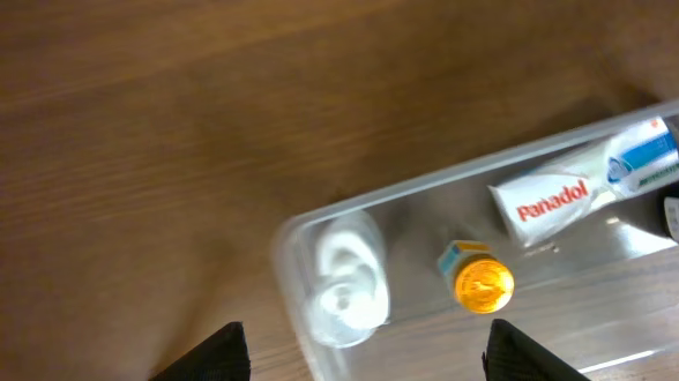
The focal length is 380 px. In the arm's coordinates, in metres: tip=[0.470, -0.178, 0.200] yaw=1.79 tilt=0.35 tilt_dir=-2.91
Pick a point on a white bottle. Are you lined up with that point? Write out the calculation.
White bottle: at (348, 311)
Where the gripper would land: (369, 247)
Error right in the picture: about -0.010 m
Error up in the picture: about -0.028 m
Picture right, in the arm's axes = (cos(yaw), sin(yaw)) = (cos(1.79), sin(1.79)) = (-0.217, 0.976)
Picture up, in the arm's axes = (-sin(yaw), cos(yaw)) = (-0.976, -0.217)
Move = error right * picture right + error up * picture up = -0.010 * (-0.217, 0.976) + (-0.028) * (-0.976, -0.217) = (0.029, -0.004) m
Target = tip + move = (0.470, -0.178) + (0.029, -0.004) = (0.499, -0.182) m
Distance to move = sqrt(0.029^2 + (-0.004)^2) = 0.029 m
Lined up (within 0.02 m)? 0.029 >= 0.02, so no
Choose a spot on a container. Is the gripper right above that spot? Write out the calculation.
Container: at (625, 294)
Where the gripper would land: (369, 247)
Error right in the picture: about 0.212 m
Error up in the picture: about -0.057 m
Picture right, in the arm's axes = (cos(yaw), sin(yaw)) = (cos(1.79), sin(1.79)) = (-0.217, 0.976)
Picture up, in the arm's axes = (-sin(yaw), cos(yaw)) = (-0.976, -0.217)
Move = error right * picture right + error up * picture up = 0.212 * (-0.217, 0.976) + (-0.057) * (-0.976, -0.217) = (0.010, 0.219) m
Target = tip + move = (0.470, -0.178) + (0.010, 0.219) = (0.480, 0.041) m
Distance to move = sqrt(0.010^2 + 0.219^2) = 0.219 m
Lined up (within 0.02 m)? 0.219 >= 0.02, so no
